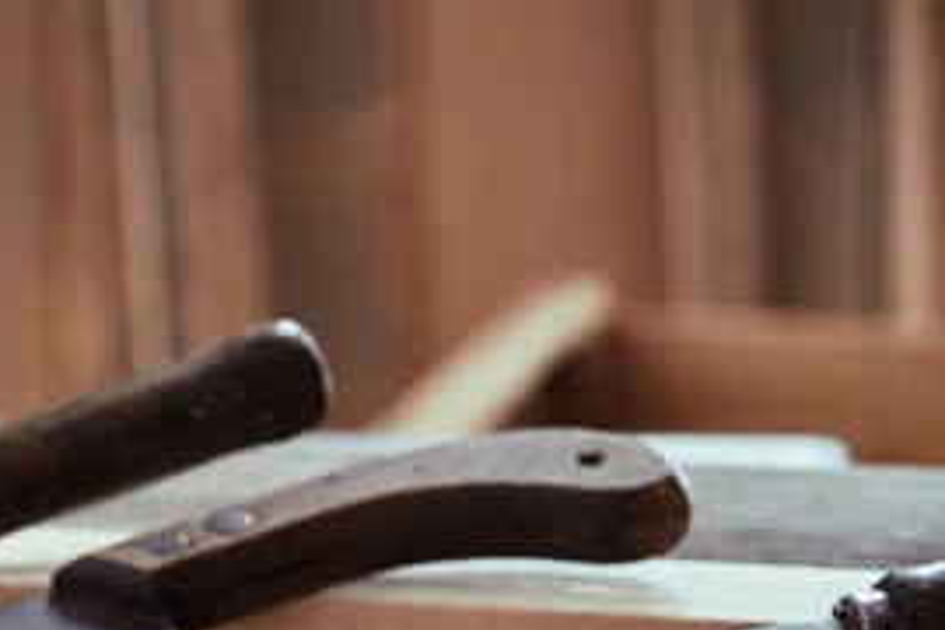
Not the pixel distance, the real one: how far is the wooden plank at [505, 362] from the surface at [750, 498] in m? 0.49 m
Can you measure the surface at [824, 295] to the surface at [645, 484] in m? 1.27 m
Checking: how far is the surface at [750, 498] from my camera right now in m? 1.17 m
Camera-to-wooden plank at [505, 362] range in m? 1.66 m
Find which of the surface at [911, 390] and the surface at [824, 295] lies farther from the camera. the surface at [824, 295]
